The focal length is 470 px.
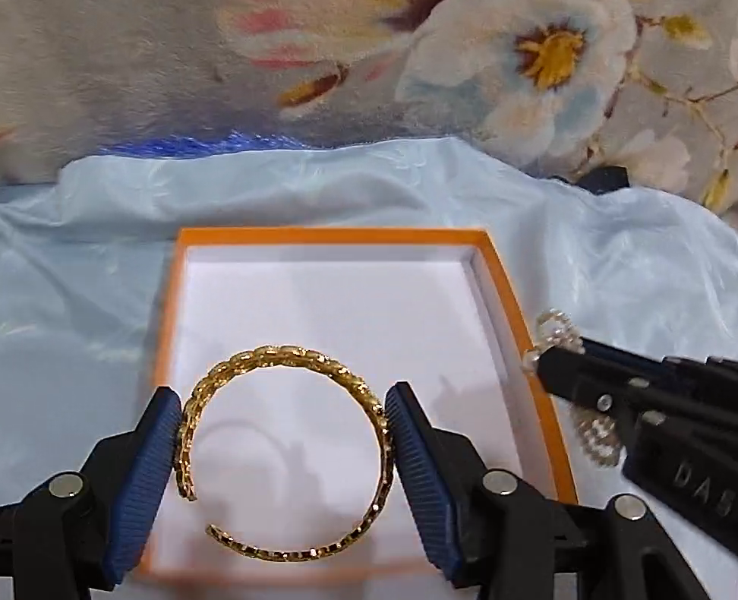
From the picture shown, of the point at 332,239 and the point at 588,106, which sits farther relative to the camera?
the point at 588,106

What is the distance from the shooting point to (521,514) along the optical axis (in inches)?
2.69

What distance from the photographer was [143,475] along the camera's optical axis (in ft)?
0.246

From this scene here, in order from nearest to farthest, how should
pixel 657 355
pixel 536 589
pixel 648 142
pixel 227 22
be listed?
pixel 536 589
pixel 227 22
pixel 657 355
pixel 648 142

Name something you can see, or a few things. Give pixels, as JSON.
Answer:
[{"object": "gold bangle", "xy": [280, 462]}, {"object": "orange box", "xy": [523, 356]}]

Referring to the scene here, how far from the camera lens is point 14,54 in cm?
22.1

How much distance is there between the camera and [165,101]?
302 mm

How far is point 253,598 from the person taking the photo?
0.176m

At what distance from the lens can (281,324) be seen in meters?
0.279

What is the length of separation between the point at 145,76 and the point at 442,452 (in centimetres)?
31.9

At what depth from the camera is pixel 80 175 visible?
10.71 inches

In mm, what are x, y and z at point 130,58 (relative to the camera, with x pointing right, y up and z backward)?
(-160, 169, -262)

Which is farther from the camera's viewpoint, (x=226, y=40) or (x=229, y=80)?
(x=229, y=80)

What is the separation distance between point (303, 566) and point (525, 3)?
383 millimetres

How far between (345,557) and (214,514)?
0.216ft

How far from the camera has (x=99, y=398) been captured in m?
0.230

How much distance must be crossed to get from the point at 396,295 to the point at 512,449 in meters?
0.124

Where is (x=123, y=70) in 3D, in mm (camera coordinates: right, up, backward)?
(-168, 164, -268)
